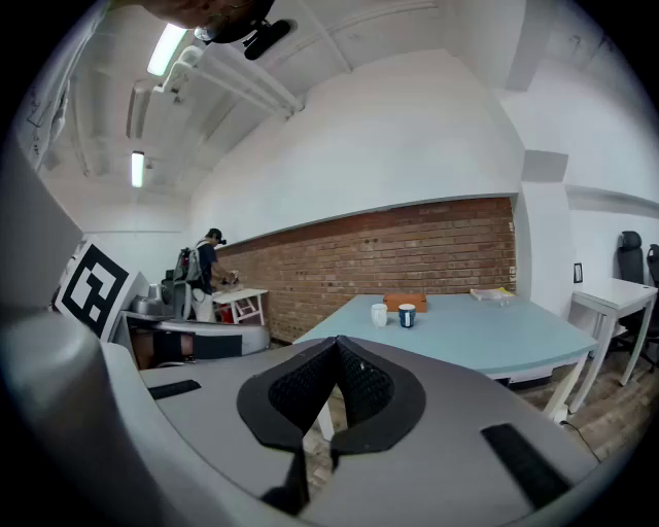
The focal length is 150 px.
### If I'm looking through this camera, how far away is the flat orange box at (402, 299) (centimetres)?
Around 80 cm.

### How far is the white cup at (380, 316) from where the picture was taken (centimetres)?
Around 66 cm.

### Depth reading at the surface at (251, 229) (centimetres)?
Around 177 cm.

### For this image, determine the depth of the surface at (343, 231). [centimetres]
Around 132 cm.

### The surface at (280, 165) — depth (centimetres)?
Around 147 cm.

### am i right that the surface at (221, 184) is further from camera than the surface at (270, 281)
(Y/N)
Y.

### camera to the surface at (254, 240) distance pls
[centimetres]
Around 195 cm.

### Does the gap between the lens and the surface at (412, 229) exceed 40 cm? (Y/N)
Y.

